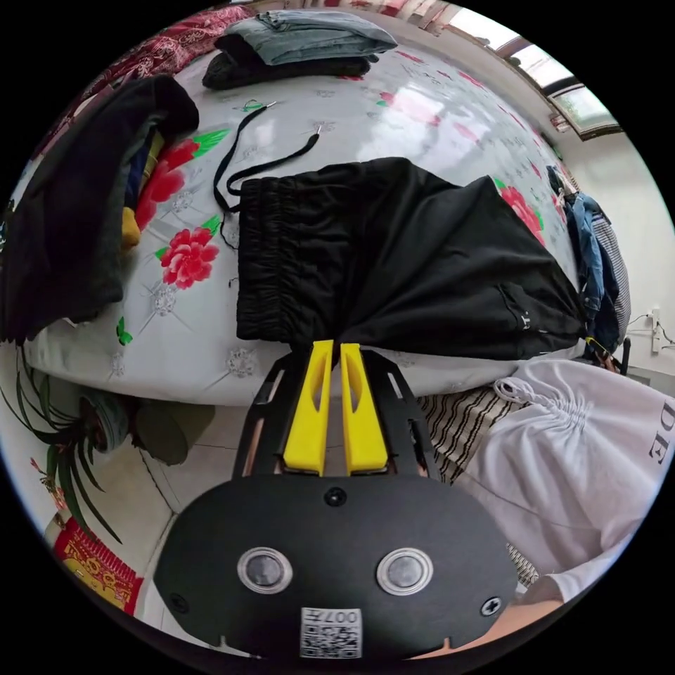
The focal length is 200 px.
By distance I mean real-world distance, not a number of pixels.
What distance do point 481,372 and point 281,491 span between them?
0.394 meters

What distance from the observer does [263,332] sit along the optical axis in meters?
0.204

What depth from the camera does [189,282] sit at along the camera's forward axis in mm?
210

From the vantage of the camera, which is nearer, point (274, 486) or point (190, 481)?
point (274, 486)

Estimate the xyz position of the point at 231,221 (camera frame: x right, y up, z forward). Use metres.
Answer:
(-0.149, 0.166, 0.220)

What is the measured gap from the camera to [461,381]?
12.09 inches

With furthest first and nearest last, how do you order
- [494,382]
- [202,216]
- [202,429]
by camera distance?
[202,429]
[494,382]
[202,216]

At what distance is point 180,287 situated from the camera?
0.207 meters

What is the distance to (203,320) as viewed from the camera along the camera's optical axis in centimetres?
21.5

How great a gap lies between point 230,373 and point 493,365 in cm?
45.3

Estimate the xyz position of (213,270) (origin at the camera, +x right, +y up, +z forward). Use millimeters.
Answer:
(-164, 94, 218)

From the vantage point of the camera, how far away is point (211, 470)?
1075mm

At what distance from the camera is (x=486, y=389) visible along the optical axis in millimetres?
361

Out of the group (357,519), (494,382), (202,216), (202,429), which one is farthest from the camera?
(202,429)

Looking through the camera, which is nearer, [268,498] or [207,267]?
[268,498]

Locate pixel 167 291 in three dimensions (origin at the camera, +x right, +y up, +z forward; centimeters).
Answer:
(-23.4, 6.9, 20.3)

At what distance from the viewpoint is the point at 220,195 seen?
0.687 ft

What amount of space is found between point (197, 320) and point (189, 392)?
0.335ft

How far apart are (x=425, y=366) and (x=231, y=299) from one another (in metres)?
0.286

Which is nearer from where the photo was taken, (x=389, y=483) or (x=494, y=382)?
(x=389, y=483)

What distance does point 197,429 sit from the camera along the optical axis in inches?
33.84

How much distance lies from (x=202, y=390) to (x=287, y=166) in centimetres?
35.2

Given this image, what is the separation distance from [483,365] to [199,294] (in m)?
0.473
